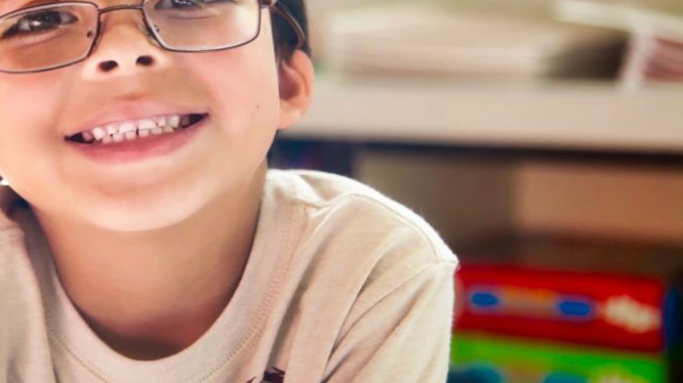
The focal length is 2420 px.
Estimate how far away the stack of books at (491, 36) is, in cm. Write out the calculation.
Opposite edges: (321, 36), (626, 47)
Physical size ~ 16.6 cm
Size in the image = sqrt((626 - 321)**2 + (47 - 36)**2) = 305 px
Distance = focal length * physical size / size in the image = 2420 * 16.6 / 305 = 131.7 cm
